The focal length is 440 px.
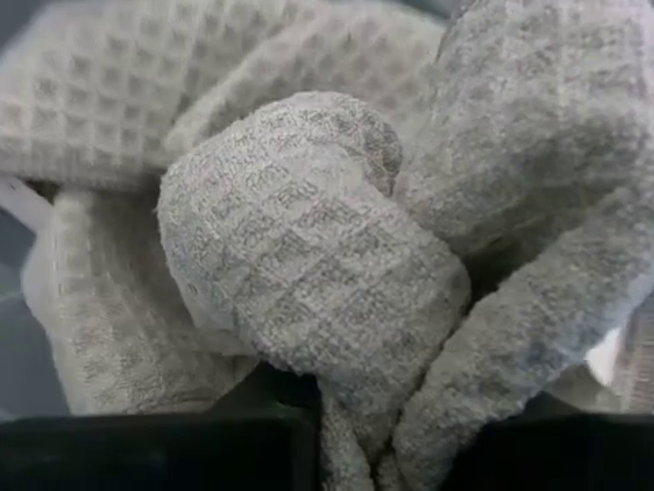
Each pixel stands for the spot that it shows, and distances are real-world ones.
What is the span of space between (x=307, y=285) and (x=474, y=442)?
0.111ft

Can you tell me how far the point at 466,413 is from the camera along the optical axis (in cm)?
6.2

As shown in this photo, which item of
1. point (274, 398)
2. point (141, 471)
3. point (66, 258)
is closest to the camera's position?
point (141, 471)

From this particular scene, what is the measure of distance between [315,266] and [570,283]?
3.9cm

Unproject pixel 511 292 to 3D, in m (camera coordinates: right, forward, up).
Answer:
(0.029, 0.068, -0.007)

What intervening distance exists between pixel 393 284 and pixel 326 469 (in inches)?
1.25

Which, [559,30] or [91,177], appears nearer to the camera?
[559,30]

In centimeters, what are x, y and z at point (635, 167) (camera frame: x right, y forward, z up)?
(4.6, 6.5, 1.2)

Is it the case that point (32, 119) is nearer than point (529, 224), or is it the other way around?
point (529, 224)

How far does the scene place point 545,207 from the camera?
74mm

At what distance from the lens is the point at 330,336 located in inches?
2.81

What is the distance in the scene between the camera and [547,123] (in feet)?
0.226

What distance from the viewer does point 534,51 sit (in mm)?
72

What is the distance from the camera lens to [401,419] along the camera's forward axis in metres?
0.073

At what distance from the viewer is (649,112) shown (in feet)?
0.217

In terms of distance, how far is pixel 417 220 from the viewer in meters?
0.079

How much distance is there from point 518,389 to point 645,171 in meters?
0.037

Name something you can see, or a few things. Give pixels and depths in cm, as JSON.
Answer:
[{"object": "grey towel", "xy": [334, 259], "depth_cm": 7.4}]
